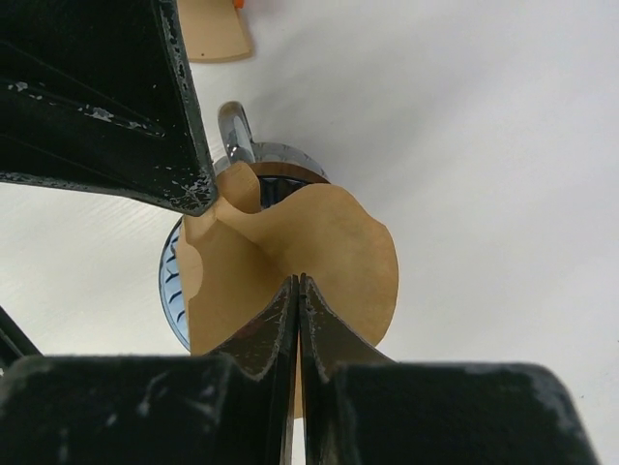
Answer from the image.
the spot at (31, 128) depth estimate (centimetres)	8.8
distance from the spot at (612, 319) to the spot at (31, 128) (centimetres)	46.9
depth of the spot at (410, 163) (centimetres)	31.7
